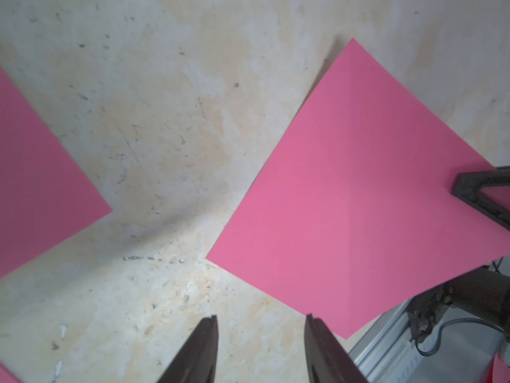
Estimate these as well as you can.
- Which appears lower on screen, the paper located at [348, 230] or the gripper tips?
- the gripper tips
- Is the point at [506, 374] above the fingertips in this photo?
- no
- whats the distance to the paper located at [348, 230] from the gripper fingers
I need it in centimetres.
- 13cm
